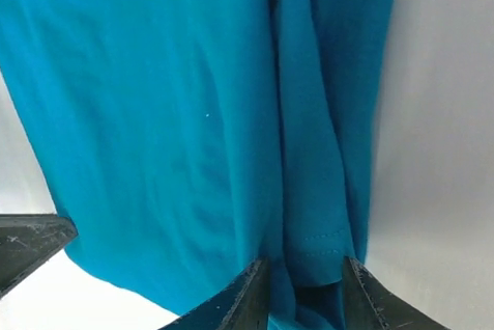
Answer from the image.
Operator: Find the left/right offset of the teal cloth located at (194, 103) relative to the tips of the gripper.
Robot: It comes to 1.9 inches left.
